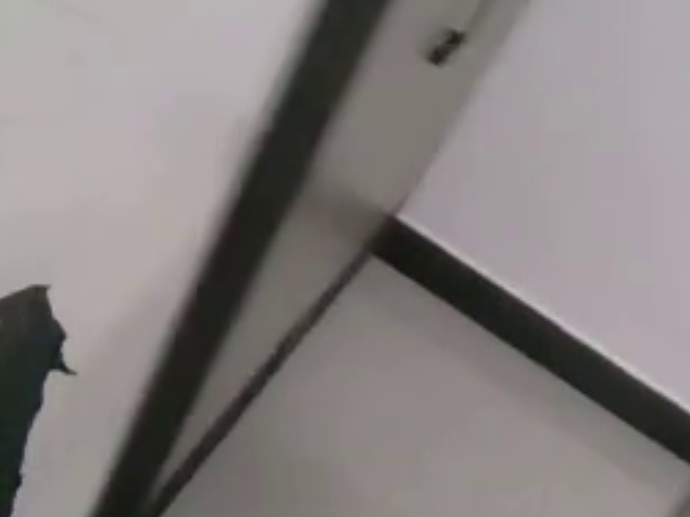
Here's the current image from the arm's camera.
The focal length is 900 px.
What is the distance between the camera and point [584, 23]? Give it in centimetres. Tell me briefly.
Roughly 91.0 cm.

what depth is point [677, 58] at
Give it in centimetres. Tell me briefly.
90.4 cm.

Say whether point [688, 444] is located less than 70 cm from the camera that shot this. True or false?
false

